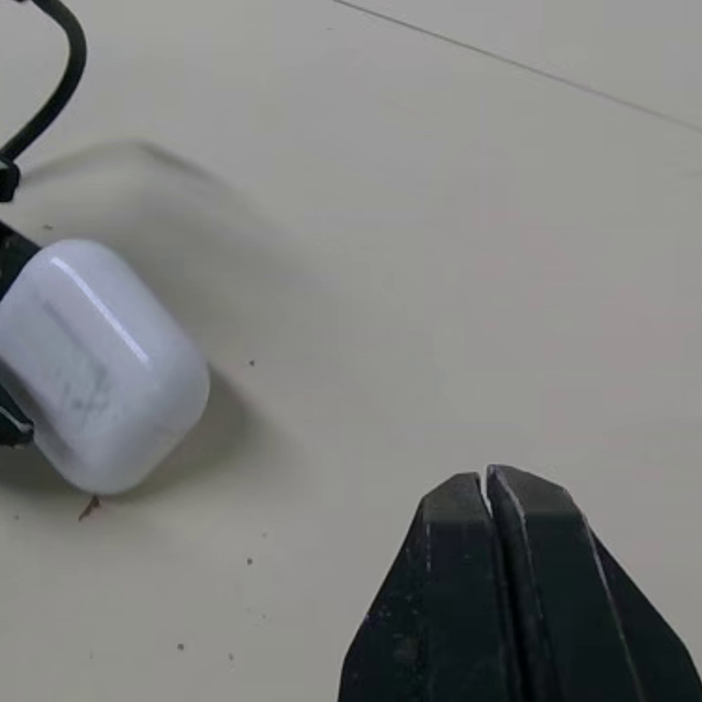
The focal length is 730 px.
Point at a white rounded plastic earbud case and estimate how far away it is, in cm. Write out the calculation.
Position in the image: (96, 362)
Edges: (17, 278), (165, 454)
Apparent size = sqrt((165 - 17)^2 + (454 - 278)^2) = 230 px
Actual size ≈ 5.1 cm
Depth = focal length * actual size / apparent size = 730 * 5.1 / 230 = 16.2 cm
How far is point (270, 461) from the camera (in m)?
0.166
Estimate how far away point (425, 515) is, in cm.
7.8
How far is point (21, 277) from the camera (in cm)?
15.9
